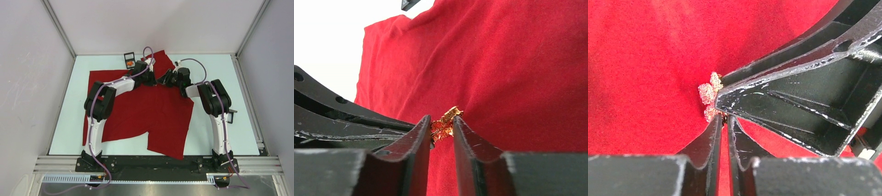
Side of the small sparkly brooch located at [709, 94] with respect to the end effector: left or right?
=> Left.
How far is the fingertip position from the red cloth located at [632, 44]?
=> Approx. 8.7 centimeters.
In the direction the gripper is pointing, how far off is the small sparkly brooch located at [709, 94]?
=> Approx. 2.2 centimeters.
